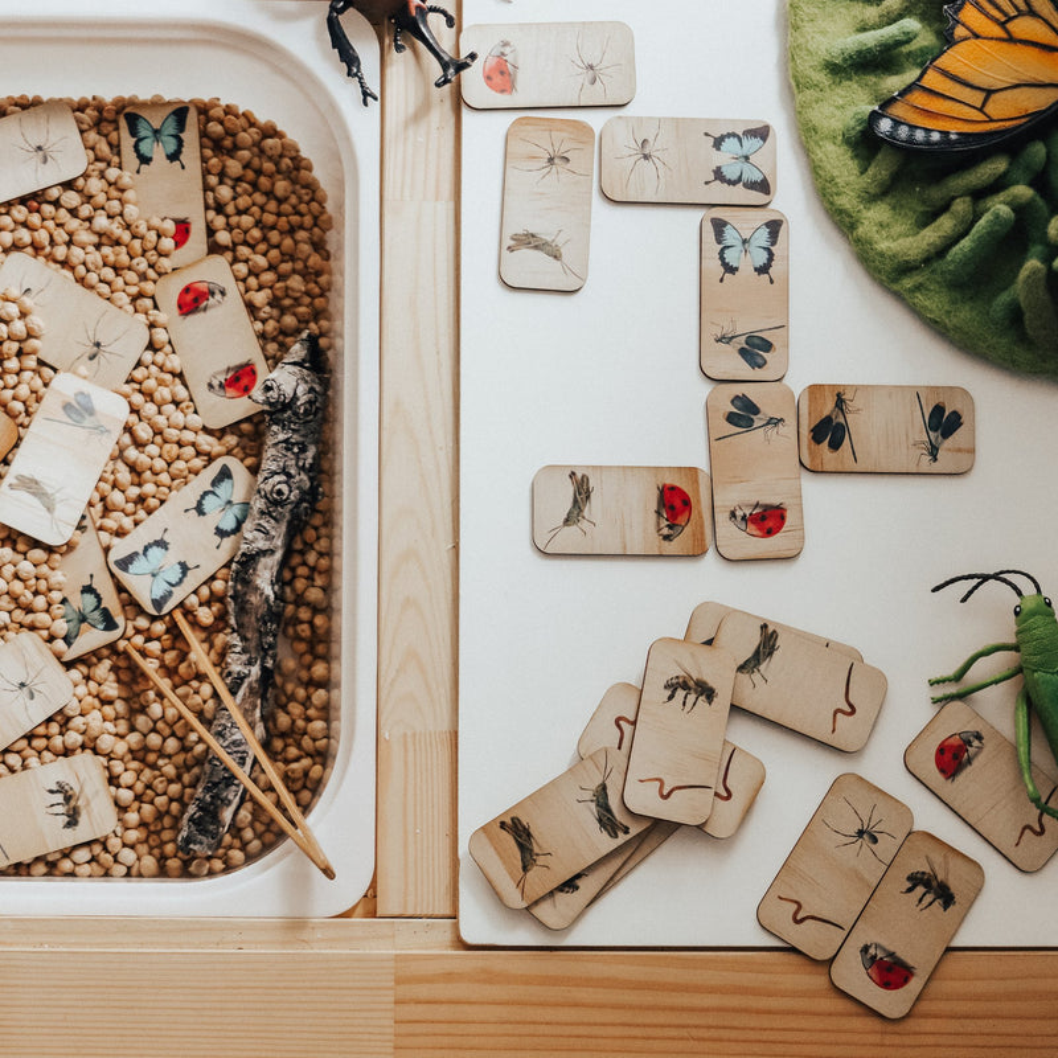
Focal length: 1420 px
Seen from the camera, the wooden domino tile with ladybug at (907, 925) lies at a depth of 56 centimeters.
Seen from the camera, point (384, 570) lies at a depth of 57 centimeters.
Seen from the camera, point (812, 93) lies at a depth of 58 centimeters.
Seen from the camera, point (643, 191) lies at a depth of 58 centimeters.
